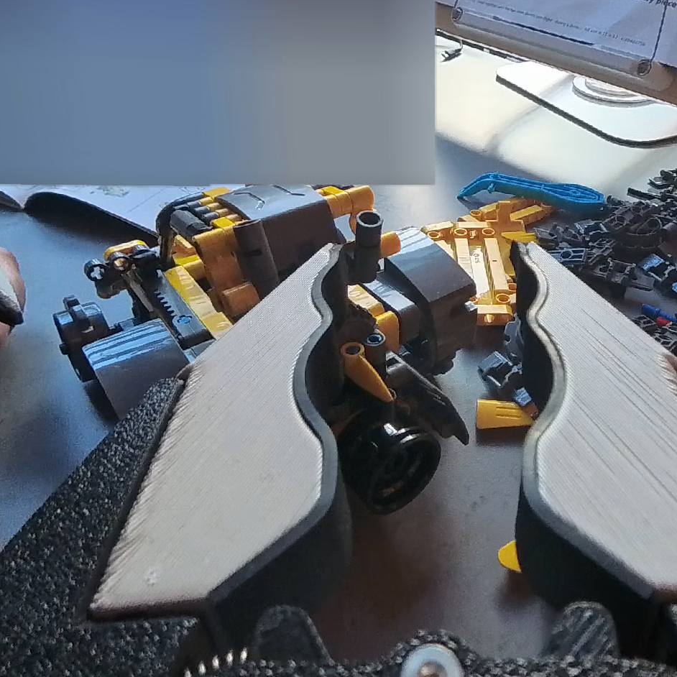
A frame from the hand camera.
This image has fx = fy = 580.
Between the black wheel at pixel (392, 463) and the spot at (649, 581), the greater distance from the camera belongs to the black wheel at pixel (392, 463).
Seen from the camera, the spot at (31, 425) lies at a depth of 10.1 inches.
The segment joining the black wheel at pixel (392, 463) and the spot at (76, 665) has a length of 5.2 inches.
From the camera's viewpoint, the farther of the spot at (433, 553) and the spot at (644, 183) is the spot at (644, 183).
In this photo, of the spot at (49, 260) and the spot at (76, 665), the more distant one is the spot at (49, 260).
